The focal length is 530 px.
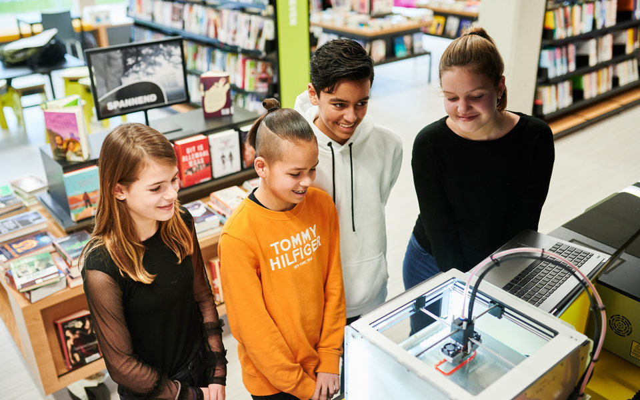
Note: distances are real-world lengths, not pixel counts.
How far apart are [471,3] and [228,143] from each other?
7.97m

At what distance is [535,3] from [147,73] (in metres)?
3.78

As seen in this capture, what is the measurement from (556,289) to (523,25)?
437cm

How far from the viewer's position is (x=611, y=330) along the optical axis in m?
1.51

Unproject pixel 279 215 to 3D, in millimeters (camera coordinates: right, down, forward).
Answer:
(-115, 44, 1485)

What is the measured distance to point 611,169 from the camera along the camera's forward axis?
492 centimetres

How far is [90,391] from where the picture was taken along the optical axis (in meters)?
2.59

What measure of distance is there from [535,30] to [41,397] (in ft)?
16.3

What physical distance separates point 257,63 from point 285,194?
4500 millimetres

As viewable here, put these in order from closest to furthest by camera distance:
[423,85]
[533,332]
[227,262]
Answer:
[533,332] < [227,262] < [423,85]

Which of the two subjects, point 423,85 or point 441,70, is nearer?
point 441,70

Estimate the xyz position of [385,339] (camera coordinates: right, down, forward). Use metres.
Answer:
(0.11, 0.23, 0.89)

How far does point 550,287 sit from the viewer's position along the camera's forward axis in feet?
3.77

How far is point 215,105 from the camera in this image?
3078mm

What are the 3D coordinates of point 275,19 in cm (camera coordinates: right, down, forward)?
(-42, -170, 498)

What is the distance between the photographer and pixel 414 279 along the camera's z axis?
200cm

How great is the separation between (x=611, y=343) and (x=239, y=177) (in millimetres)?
2208

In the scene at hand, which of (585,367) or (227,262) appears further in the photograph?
(227,262)

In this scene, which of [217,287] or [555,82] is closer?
[217,287]

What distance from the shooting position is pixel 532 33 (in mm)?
5043

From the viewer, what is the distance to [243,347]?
63.0 inches

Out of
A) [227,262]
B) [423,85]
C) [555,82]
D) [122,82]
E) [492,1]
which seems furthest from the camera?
[423,85]

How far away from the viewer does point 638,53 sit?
6.78 meters
